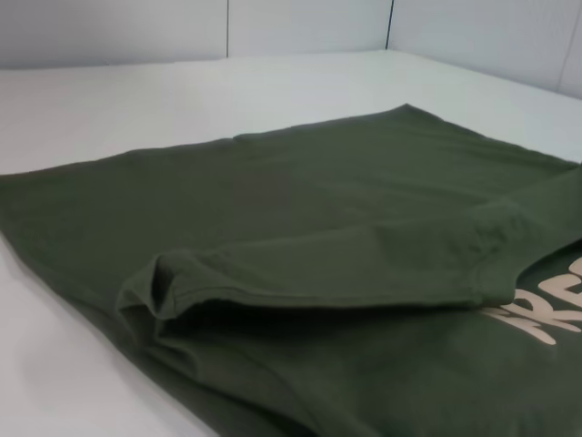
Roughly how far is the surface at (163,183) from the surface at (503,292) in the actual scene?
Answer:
11.0 inches
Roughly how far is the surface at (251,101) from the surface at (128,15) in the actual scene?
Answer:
11.3 inches
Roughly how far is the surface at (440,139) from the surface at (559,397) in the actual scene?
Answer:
16.2 inches
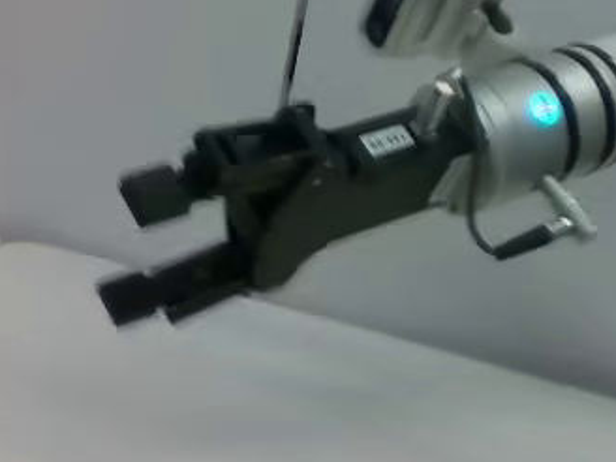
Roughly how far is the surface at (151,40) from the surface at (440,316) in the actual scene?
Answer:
11.4 inches
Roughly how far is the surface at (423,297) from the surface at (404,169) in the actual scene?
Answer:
13.7 inches
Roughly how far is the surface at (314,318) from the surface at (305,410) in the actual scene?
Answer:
6.9 inches
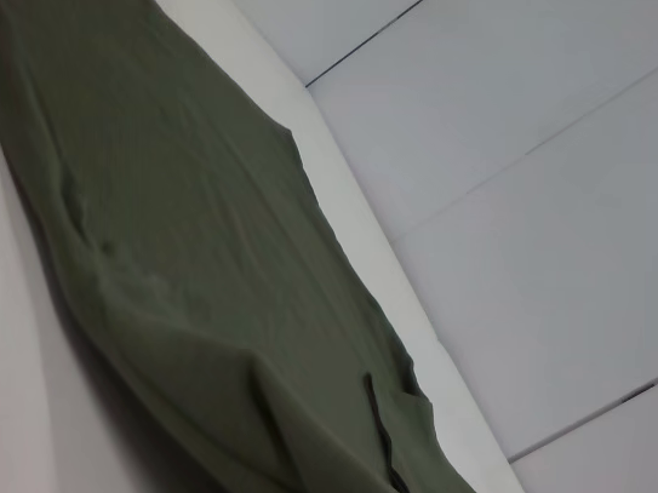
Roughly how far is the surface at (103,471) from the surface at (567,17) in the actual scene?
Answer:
44.9 inches
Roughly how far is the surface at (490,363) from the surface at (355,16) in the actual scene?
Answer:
26.2 inches
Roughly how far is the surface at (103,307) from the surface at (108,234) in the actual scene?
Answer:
2.5 inches
